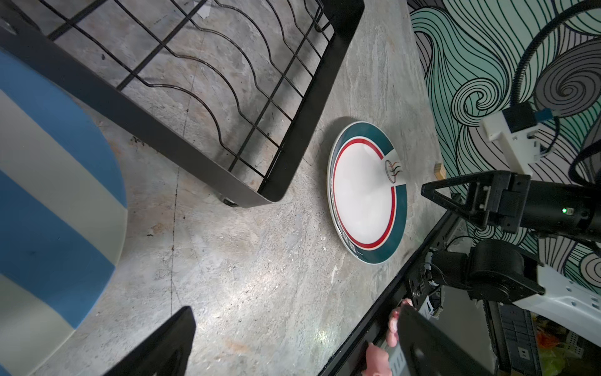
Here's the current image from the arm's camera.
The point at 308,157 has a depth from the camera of 27 centimeters.
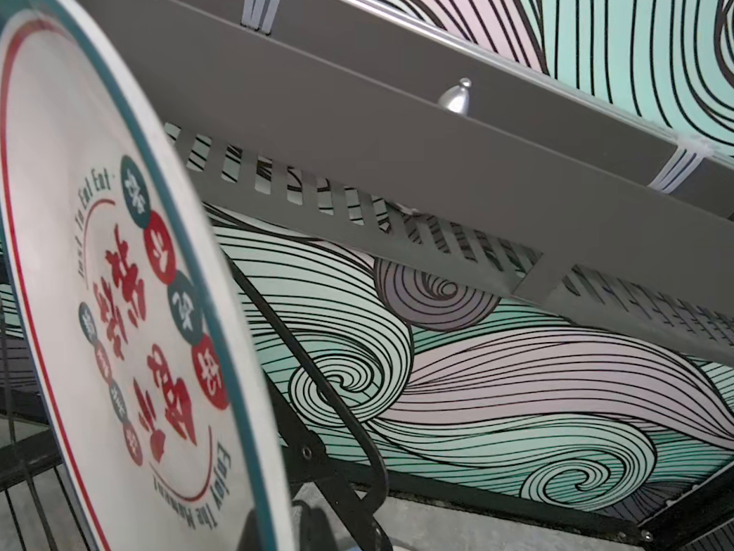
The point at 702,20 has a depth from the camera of 32 centimeters.
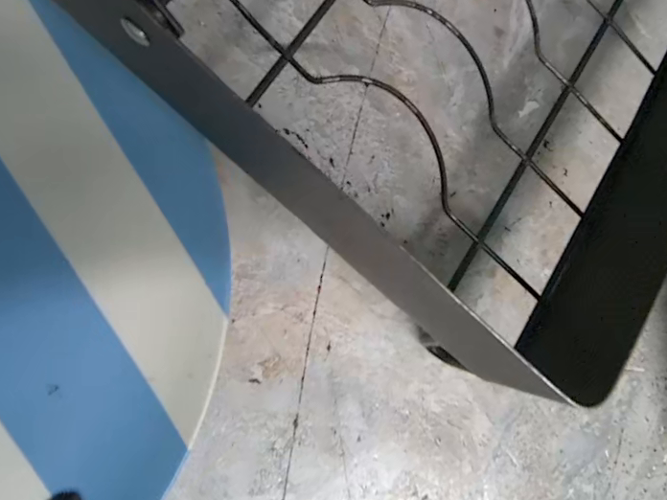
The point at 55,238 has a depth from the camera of 20 centimeters.
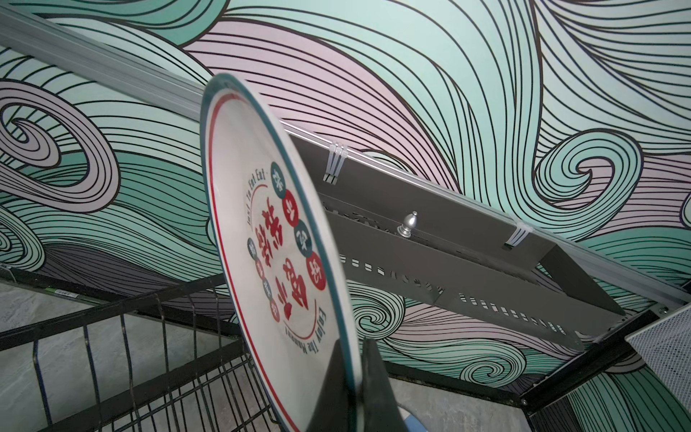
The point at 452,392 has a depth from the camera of 8 centimeters.
